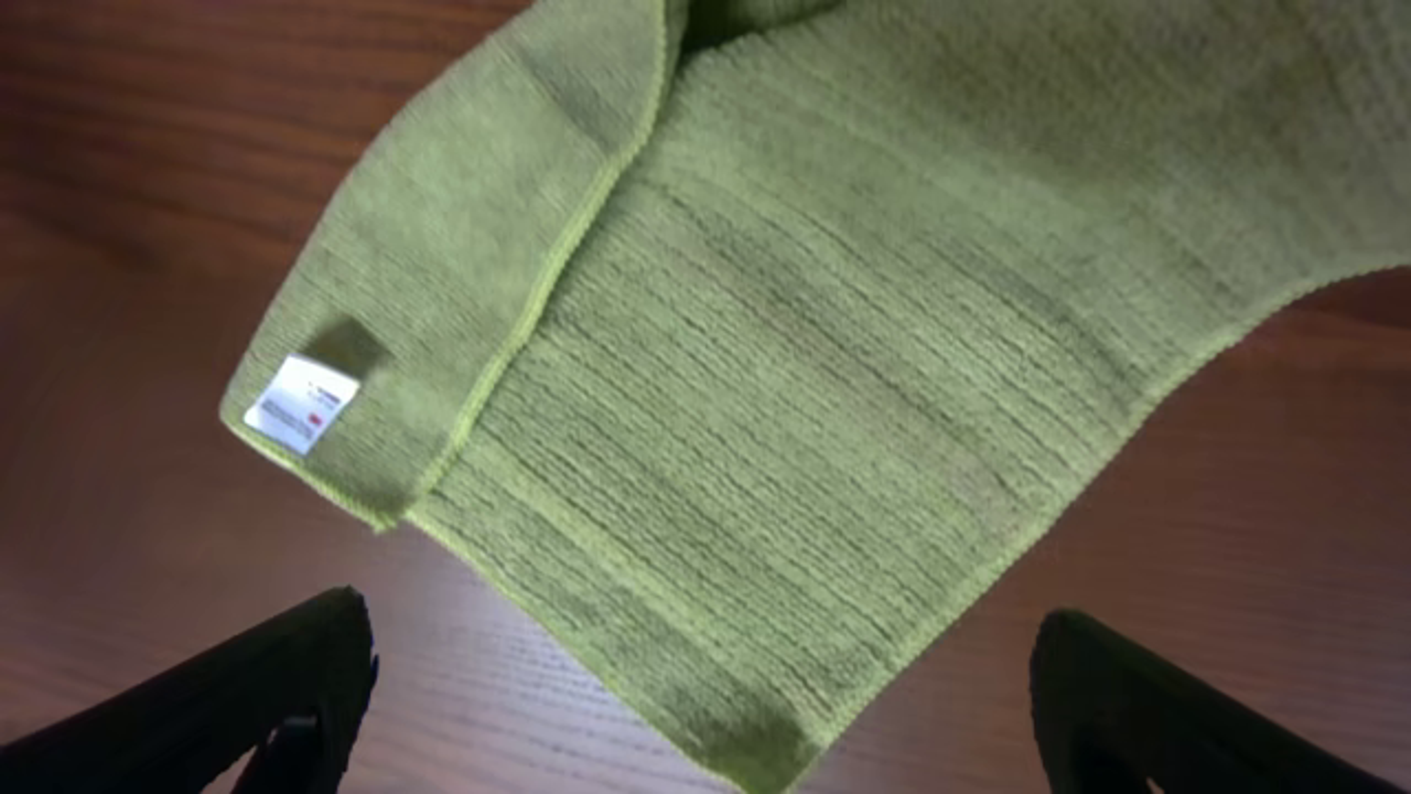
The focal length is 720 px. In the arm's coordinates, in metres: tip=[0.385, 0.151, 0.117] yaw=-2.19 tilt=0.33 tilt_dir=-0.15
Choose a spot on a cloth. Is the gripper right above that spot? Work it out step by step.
Cloth: pixel (766, 287)
Going straight down, the gripper lands at: (766, 452)
Gap right in the picture ≈ -0.001 m
Gap up in the picture ≈ 0.051 m
Picture right, in the arm's axes = (cos(yaw), sin(yaw)) = (cos(-2.19), sin(-2.19)) = (-0.580, -0.814)
Picture up, in the arm's axes = (-sin(yaw), cos(yaw)) = (0.814, -0.580)
Move = gap right × picture right + gap up × picture up = -0.001 × (-0.580, -0.814) + 0.051 × (0.814, -0.580) = (0.042, -0.029) m
New position = tip + move = (0.385, 0.151) + (0.042, -0.029) = (0.427, 0.122) m
Length of the move = √(0.042² + (-0.029)²) = 0.051 m
Lined up (within 0.02 m)? 0.051 ≥ 0.02, so no
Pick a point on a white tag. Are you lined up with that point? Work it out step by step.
White tag: pixel (311, 389)
Going straight down, the gripper lands at: (766, 452)
Gap right in the picture ≈ -0.139 m
Gap up in the picture ≈ 0.020 m
Picture right, in the arm's axes = (cos(yaw), sin(yaw)) = (cos(-2.19), sin(-2.19)) = (-0.580, -0.814)
Picture up, in the arm's axes = (-sin(yaw), cos(yaw)) = (0.814, -0.580)
Move = gap right × picture right + gap up × picture up = -0.139 × (-0.580, -0.814) + 0.020 × (0.814, -0.580) = (0.097, 0.102) m
New position = tip + move = (0.385, 0.151) + (0.097, 0.102) = (0.482, 0.253) m
Length of the move = √(0.097² + 0.102²) = 0.141 m
Lined up (within 0.02 m)? 0.141 ≥ 0.02, so no
